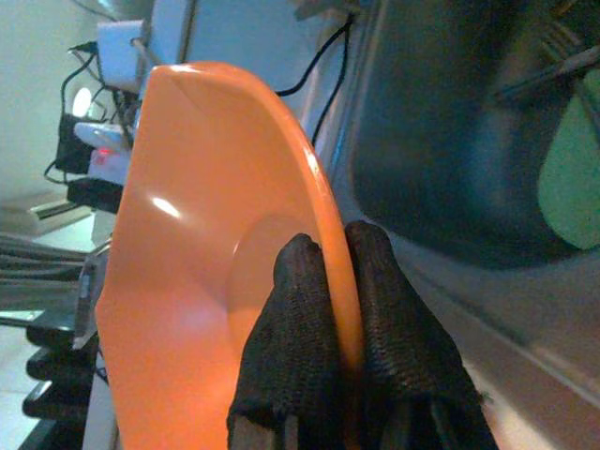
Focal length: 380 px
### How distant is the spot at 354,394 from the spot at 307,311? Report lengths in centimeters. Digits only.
1.6

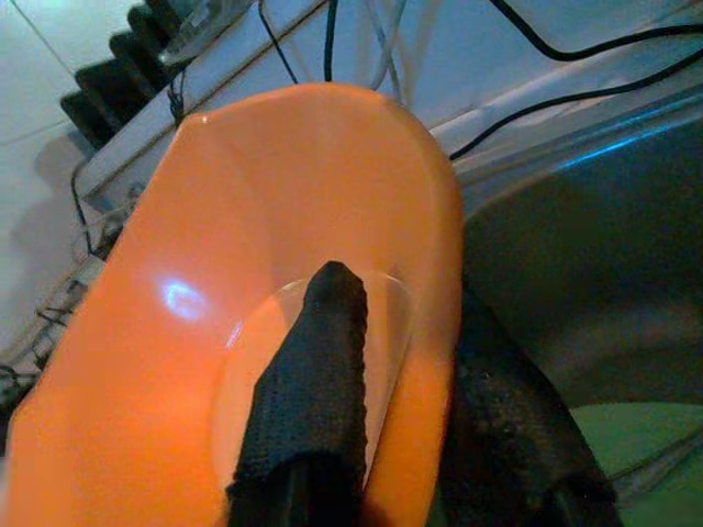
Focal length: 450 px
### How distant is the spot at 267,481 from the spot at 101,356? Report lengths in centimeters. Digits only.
18.3

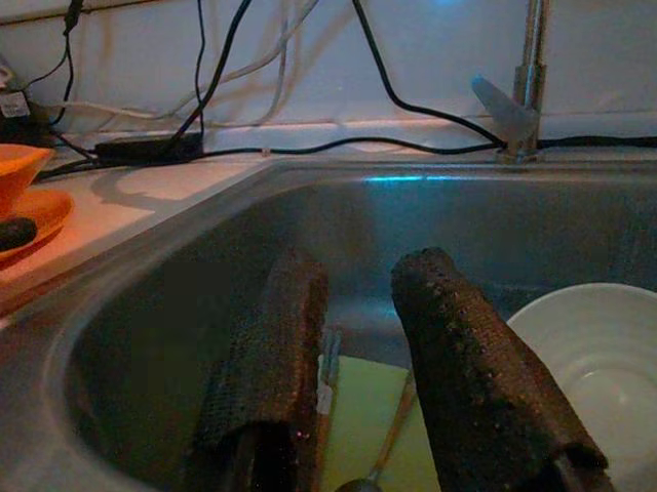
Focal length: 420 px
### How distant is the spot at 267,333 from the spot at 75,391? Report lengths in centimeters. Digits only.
14.7

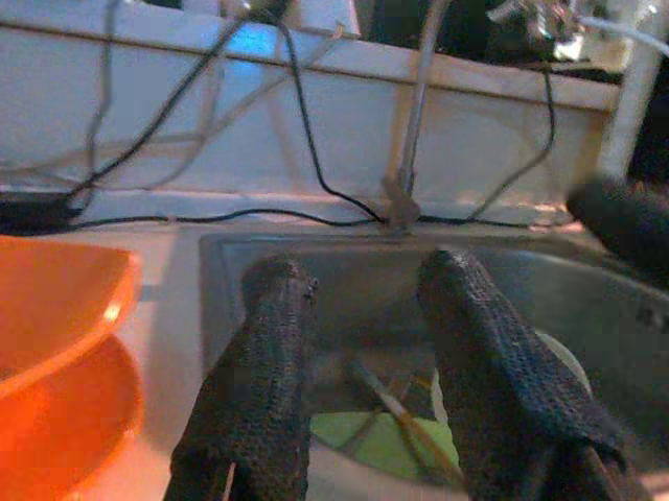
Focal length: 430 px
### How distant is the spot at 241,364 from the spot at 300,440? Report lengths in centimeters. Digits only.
1.5

